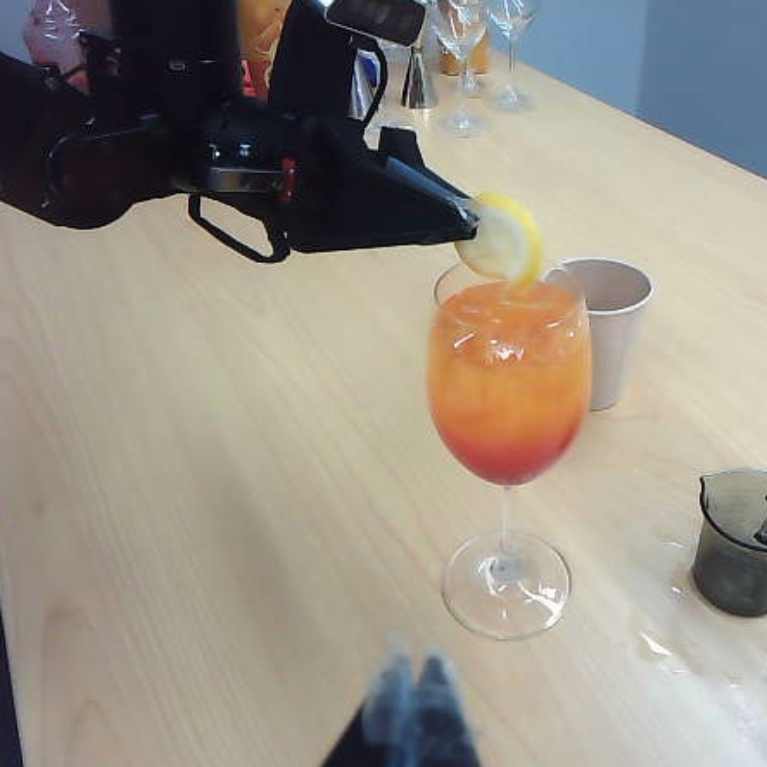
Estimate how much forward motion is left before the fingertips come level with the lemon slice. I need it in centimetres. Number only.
26.4
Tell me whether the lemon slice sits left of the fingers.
no
